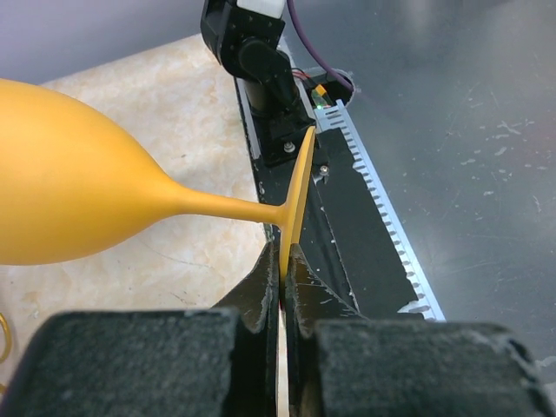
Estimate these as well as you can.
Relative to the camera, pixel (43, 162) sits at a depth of 0.115 metres.
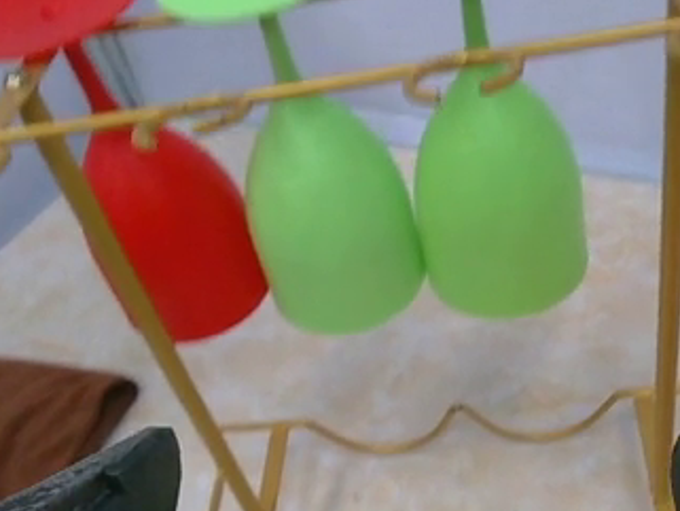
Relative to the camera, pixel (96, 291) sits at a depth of 0.765 metres.
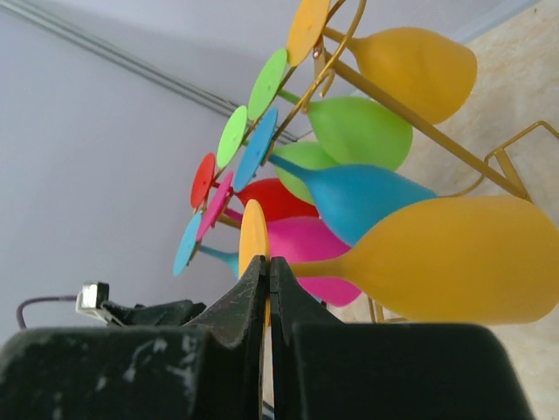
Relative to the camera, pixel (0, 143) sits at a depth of 0.741 metres.
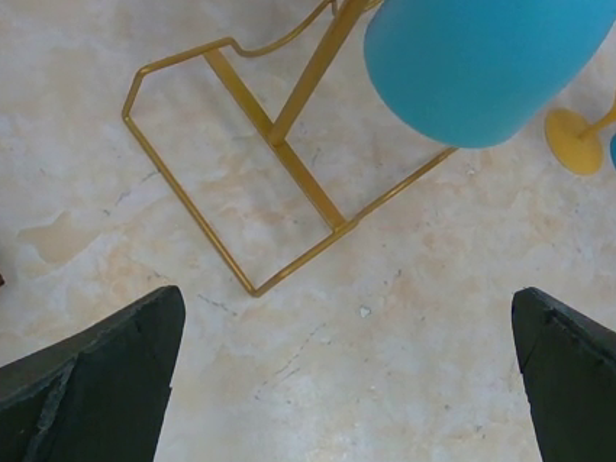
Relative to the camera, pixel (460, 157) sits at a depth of 0.484 metres.
